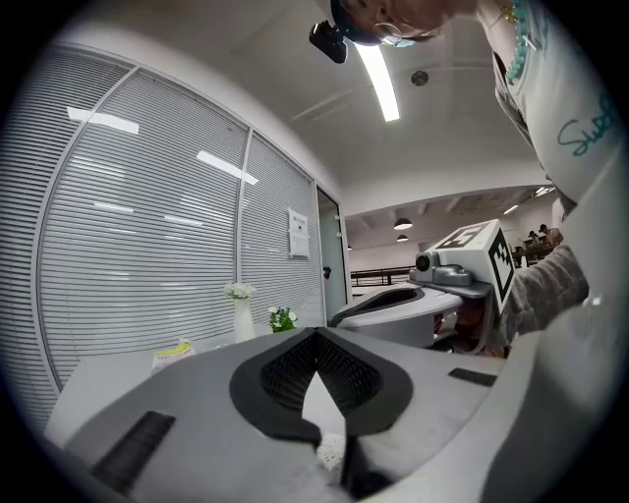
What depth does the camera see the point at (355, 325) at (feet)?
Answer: 0.3 feet or so.
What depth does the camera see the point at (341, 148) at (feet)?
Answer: 9.3 feet or so.
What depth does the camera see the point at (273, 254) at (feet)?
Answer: 4.1 feet or so.
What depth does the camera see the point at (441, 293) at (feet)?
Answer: 0.3 feet or so.
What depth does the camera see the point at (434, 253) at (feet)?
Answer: 0.4 feet or so.
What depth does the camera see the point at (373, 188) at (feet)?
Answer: 8.8 feet or so.
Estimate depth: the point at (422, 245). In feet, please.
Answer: Estimated at 14.0 feet.
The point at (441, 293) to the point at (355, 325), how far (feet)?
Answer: 0.3 feet or so.
